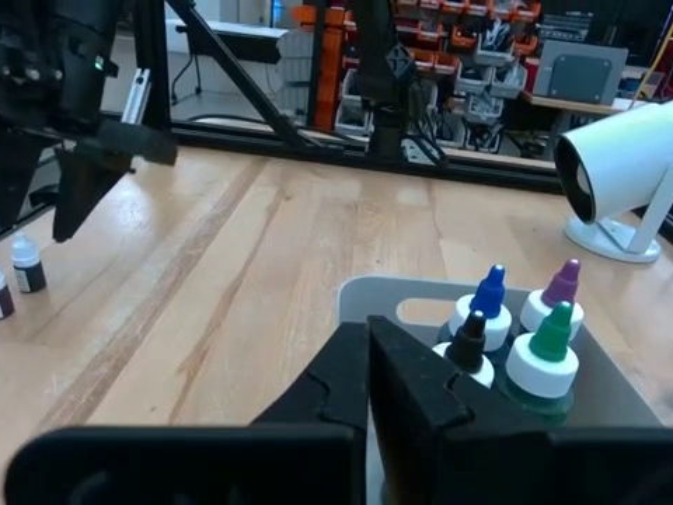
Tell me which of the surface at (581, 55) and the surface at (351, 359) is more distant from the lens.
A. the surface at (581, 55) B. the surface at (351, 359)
A.

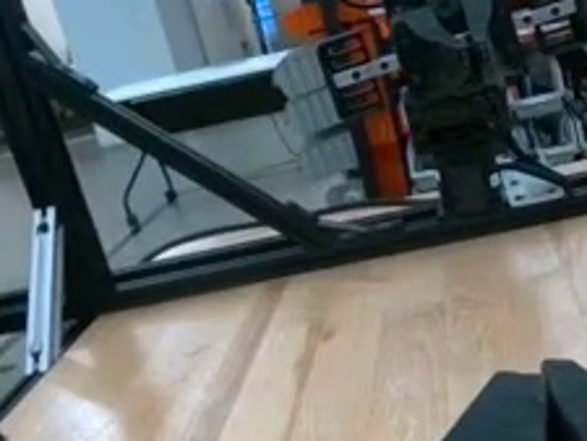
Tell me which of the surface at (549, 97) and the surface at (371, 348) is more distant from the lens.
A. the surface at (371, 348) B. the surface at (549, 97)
B.

